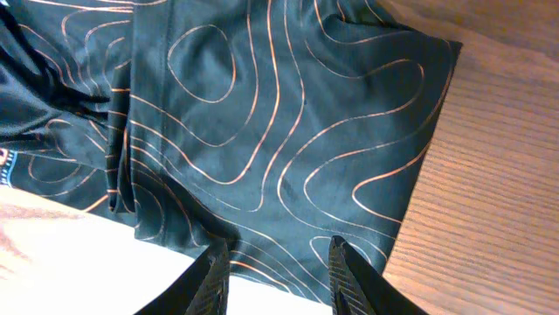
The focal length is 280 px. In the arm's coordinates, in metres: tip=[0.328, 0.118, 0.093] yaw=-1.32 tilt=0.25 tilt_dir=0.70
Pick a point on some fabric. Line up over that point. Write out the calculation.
Fabric: at (218, 118)
Spot straight below the gripper: (292, 186)
Gap right in the image ≈ -0.046 m
Gap up in the image ≈ 0.041 m
Image right, in the arm's axes = (cos(yaw), sin(yaw)) = (cos(-1.32), sin(-1.32)) = (0.248, -0.969)
Image up, in the arm's axes = (-sin(yaw), cos(yaw)) = (0.969, 0.248)
Move = gap right × image right + gap up × image up = -0.046 × (0.248, -0.969) + 0.041 × (0.969, 0.248) = (0.028, 0.055) m
Target = tip + move = (0.328, 0.118) + (0.028, 0.055) = (0.356, 0.173) m
Length of the move = √(0.028² + 0.055²) = 0.062 m
Lined up before the move (within 0.02 m)? 0.062 ≥ 0.02, so no
